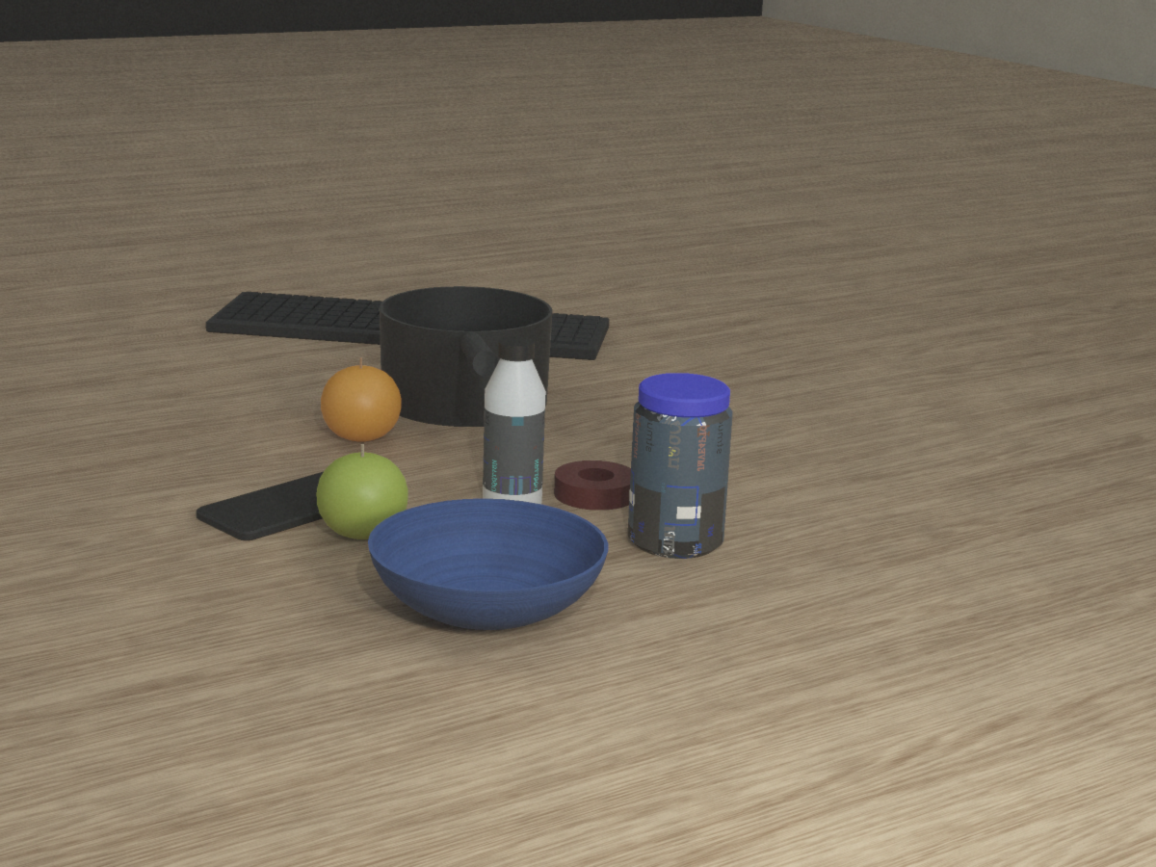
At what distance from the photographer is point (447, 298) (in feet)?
6.076

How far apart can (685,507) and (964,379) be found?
2.043 ft

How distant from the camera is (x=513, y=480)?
59.73 inches

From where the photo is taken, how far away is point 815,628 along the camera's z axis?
4.363ft

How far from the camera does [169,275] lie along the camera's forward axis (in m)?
2.227

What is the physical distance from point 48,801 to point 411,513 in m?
0.399

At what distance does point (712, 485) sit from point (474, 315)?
51.1 centimetres

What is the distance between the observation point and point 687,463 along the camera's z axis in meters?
1.411

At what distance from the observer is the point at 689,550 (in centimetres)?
143.6

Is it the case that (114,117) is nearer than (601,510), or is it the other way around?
(601,510)

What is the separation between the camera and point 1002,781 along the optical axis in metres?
1.128

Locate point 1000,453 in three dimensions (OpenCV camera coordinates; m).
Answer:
(0.401, 0.019, 1.715)

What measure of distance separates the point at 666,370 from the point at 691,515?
0.518 metres

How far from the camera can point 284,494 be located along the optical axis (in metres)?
1.521

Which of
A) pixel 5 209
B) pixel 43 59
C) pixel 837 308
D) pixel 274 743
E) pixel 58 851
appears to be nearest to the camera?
pixel 58 851

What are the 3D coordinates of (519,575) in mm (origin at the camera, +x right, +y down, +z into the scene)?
(-45, 109, 1384)

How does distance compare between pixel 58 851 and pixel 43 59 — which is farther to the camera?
pixel 43 59
